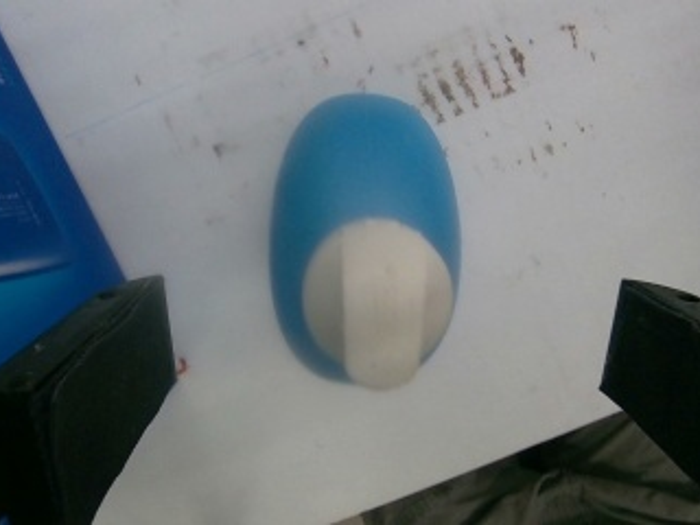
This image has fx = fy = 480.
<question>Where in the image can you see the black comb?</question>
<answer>No black comb visible</answer>
<question>Measure how far the point at <613, 254> and the white ribbed cap at pixel <375, 298> are from each other. Answer in cm.</question>
<answer>~26.3 cm</answer>
